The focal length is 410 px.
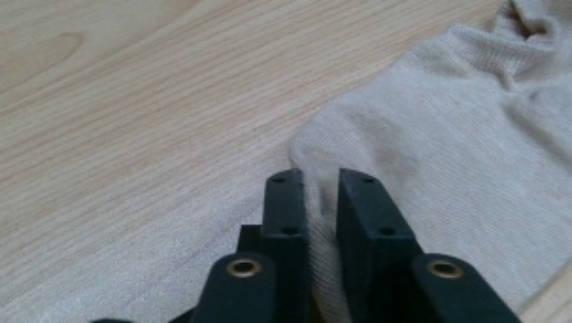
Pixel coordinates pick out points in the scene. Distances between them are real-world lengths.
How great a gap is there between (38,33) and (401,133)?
13.5cm

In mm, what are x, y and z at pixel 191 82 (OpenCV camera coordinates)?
(-33, -28, 143)

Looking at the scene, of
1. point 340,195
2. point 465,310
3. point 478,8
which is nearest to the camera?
point 465,310

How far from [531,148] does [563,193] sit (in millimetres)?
17

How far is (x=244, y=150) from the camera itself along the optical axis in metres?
0.129

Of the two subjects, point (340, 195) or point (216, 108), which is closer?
point (340, 195)

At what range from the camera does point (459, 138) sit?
12.2cm

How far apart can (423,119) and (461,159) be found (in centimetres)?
1.8

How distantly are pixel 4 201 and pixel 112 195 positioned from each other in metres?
0.030

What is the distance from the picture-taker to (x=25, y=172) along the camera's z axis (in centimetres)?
11.8

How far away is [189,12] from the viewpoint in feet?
0.539

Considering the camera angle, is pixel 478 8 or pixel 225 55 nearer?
pixel 225 55

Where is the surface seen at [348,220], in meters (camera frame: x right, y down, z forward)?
(0.013, 0.012, 0.084)

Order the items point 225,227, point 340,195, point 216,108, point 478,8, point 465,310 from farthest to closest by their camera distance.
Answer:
point 478,8 > point 216,108 > point 225,227 > point 340,195 > point 465,310

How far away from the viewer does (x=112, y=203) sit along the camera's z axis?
0.115 m

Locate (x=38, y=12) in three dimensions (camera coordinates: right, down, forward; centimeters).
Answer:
(-9.6, -5.8, 15.8)

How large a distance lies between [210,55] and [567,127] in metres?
0.120

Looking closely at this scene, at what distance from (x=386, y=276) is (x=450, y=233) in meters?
0.036

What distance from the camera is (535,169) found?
0.116 metres

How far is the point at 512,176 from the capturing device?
0.370ft

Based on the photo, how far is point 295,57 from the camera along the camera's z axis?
15.4 centimetres

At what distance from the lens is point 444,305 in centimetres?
5.9

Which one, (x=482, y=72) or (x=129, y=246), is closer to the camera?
(x=129, y=246)
